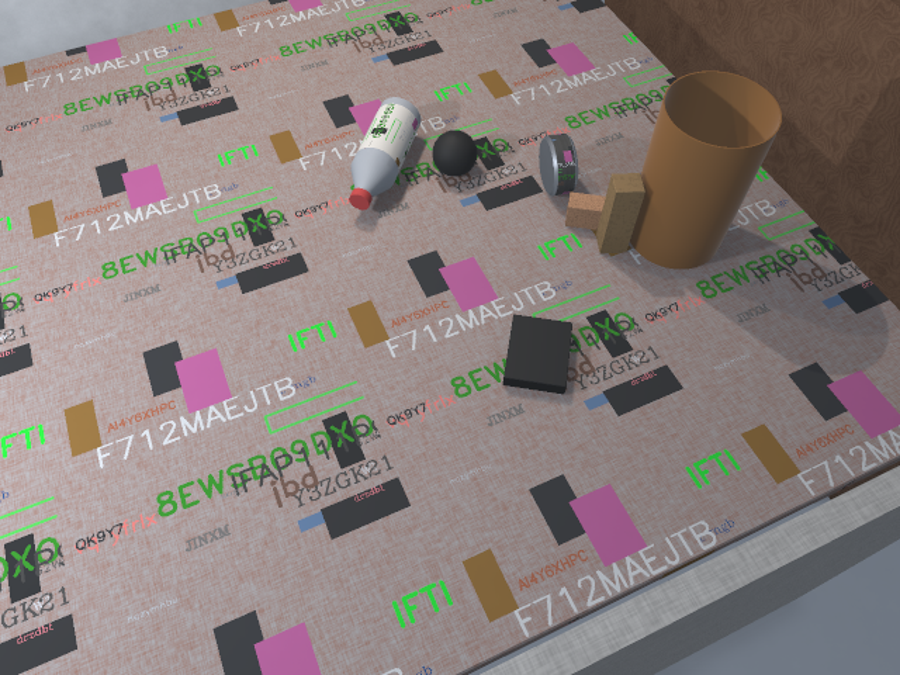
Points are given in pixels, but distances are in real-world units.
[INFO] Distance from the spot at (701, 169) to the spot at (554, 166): 22 cm
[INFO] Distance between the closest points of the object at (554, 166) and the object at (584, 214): 1 cm
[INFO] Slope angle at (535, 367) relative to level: 0°
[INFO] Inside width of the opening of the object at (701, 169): 13 cm
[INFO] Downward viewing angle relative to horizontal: 57°
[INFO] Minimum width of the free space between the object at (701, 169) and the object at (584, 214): 2 cm
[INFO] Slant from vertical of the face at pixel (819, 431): 90°
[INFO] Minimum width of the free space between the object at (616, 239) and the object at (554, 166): 6 cm
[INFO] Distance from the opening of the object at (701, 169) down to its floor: 21 cm
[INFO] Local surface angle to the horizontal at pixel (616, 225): 90°
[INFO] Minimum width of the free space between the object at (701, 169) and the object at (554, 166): 8 cm
